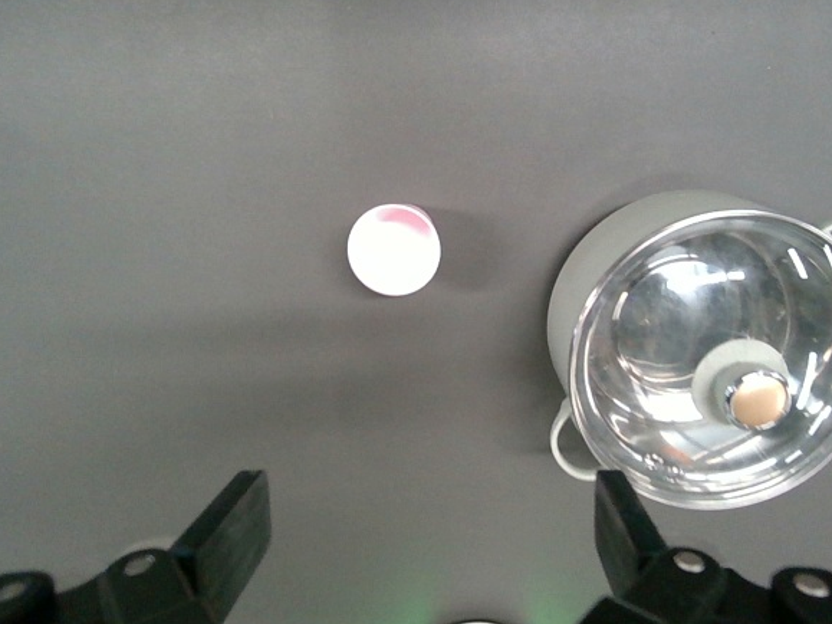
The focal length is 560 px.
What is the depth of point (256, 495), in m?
0.143
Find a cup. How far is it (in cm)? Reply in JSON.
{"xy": [394, 249], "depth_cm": 46.4}
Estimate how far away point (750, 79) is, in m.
0.498
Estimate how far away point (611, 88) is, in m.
0.502
